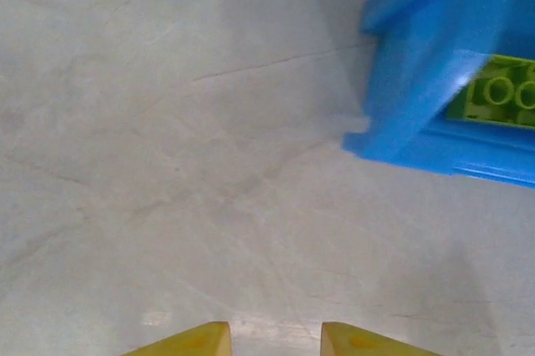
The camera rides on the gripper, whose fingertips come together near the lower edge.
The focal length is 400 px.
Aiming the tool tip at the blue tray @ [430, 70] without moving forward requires 4.3 cm to the right and 5.5 cm up.
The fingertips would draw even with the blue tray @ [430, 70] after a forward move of 4.6 cm.
